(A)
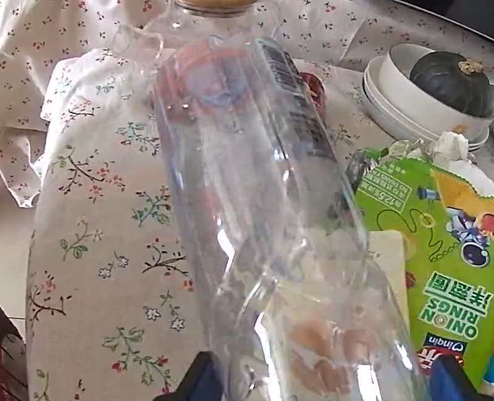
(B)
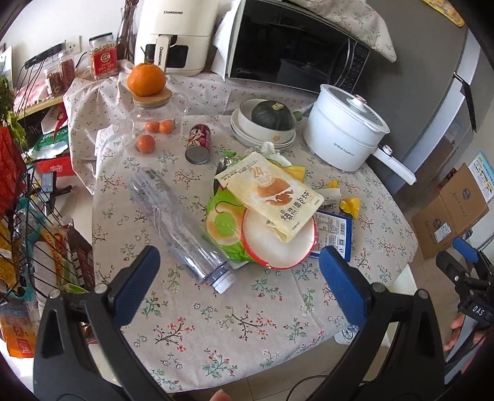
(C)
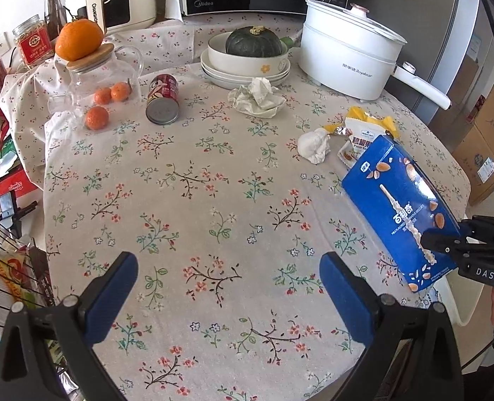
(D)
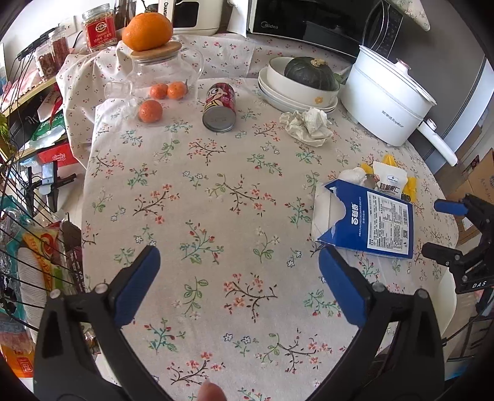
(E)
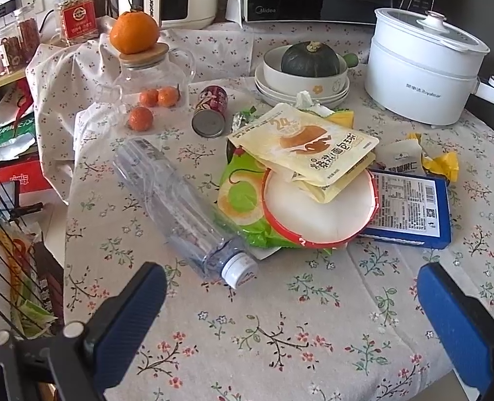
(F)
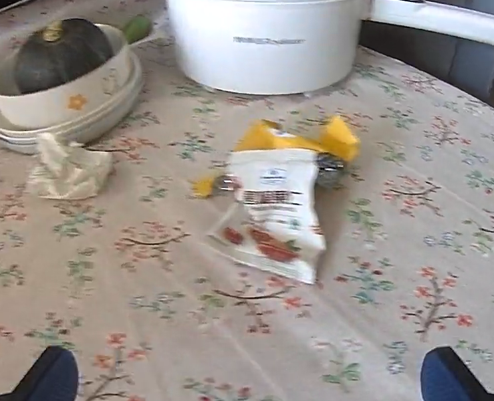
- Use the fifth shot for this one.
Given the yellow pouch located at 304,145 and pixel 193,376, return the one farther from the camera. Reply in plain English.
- Comparing the yellow pouch located at 304,145 with pixel 193,376, the object at greater depth is the yellow pouch located at 304,145.
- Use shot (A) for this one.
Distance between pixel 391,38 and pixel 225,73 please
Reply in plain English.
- distance from pixel 391,38 to pixel 225,73 is roughly 46 cm
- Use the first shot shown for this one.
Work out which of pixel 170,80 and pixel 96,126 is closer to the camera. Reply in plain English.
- Of the two, pixel 170,80 and pixel 96,126, the one nearest the camera is pixel 170,80.
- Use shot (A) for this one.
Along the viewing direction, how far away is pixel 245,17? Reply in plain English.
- The z-distance from the camera to pixel 245,17 is 32 cm.
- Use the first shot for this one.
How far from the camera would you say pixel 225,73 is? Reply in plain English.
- The range from the camera to pixel 225,73 is 12 cm.
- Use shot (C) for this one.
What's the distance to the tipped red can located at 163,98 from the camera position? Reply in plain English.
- The tipped red can located at 163,98 appears at a camera distance of 26 cm.
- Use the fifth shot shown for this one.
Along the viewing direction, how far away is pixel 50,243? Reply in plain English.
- As far as I can tell, pixel 50,243 is 70 cm from the camera.
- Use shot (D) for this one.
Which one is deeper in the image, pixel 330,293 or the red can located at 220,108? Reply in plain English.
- Between the red can located at 220,108 and pixel 330,293, the more distant from the lens is the red can located at 220,108.
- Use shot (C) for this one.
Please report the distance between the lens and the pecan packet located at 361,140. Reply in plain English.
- Measured from the camera, the pecan packet located at 361,140 is 28 cm away.
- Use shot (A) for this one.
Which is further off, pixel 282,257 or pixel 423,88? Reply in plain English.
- Checking pixel 282,257 against pixel 423,88, the farther from the camera turns out to be pixel 423,88.
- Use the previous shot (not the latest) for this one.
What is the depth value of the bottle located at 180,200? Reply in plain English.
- The bottle located at 180,200 lies at roughly 29 cm from the camera.
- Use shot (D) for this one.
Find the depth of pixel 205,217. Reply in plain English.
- As far as I can tell, pixel 205,217 is 21 cm from the camera.
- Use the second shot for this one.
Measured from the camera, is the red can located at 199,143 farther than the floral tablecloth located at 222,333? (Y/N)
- Y
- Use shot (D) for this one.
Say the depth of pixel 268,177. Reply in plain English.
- The range from the camera to pixel 268,177 is 25 cm.
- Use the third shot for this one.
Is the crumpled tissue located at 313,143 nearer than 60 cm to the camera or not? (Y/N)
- Y
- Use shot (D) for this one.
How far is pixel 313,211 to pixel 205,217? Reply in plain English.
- distance from pixel 313,211 to pixel 205,217 is roughly 14 cm
